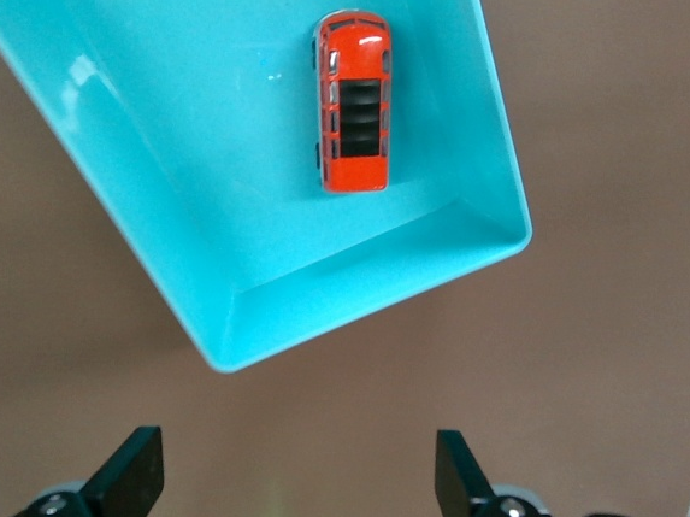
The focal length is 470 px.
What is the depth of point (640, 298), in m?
0.476
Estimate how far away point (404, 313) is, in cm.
44.8
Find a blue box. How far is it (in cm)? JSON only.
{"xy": [171, 84], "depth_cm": 34.0}
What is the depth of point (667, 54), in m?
0.377
